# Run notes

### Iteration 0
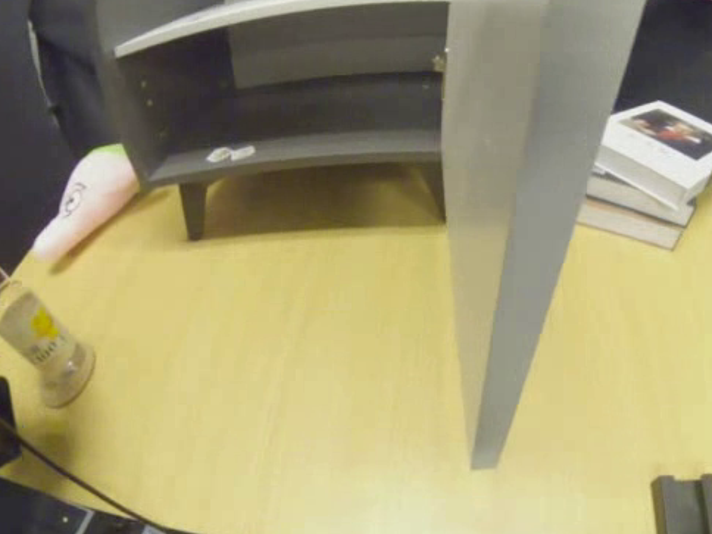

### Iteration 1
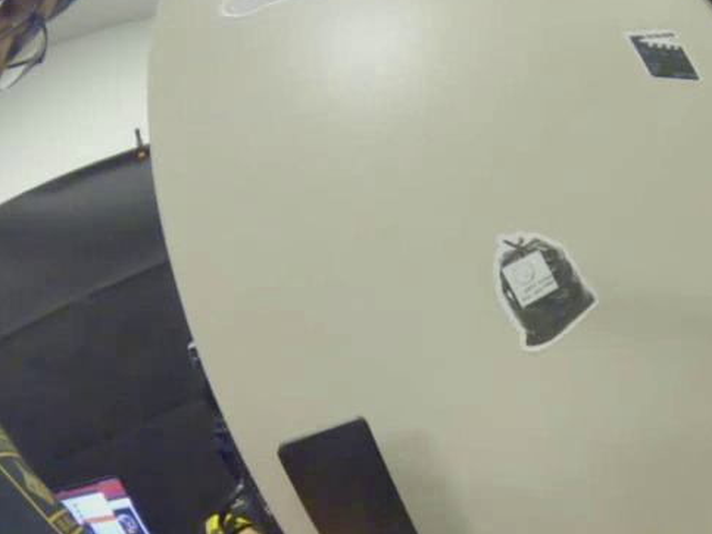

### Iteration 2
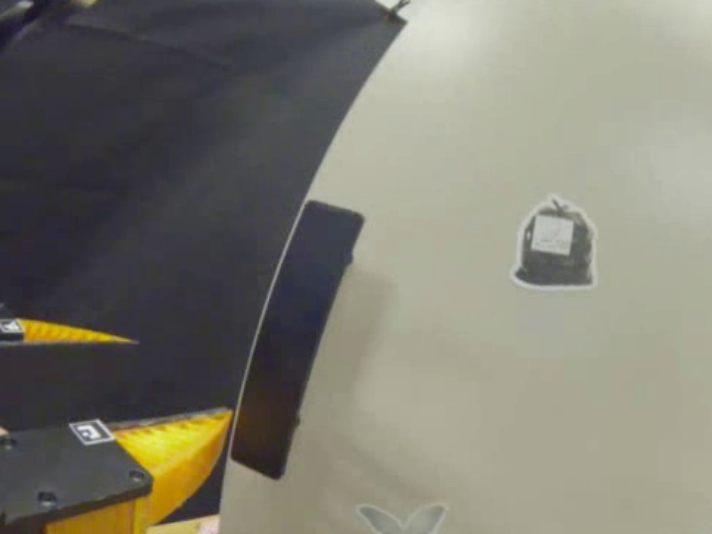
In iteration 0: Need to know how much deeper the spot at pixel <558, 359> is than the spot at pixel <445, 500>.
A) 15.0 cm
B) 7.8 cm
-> B
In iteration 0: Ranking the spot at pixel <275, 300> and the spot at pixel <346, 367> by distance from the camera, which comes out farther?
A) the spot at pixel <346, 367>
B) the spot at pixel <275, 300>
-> B
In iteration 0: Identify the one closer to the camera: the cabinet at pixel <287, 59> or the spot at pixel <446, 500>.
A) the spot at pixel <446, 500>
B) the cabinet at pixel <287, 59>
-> A
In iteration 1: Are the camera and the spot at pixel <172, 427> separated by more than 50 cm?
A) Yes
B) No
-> A
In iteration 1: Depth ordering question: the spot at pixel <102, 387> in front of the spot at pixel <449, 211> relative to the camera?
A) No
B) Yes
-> A
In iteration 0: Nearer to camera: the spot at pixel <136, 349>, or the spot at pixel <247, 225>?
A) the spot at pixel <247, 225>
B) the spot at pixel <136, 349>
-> B
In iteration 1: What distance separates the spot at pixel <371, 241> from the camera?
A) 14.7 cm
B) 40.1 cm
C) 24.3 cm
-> A
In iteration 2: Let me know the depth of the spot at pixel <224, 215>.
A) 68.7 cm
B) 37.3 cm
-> B
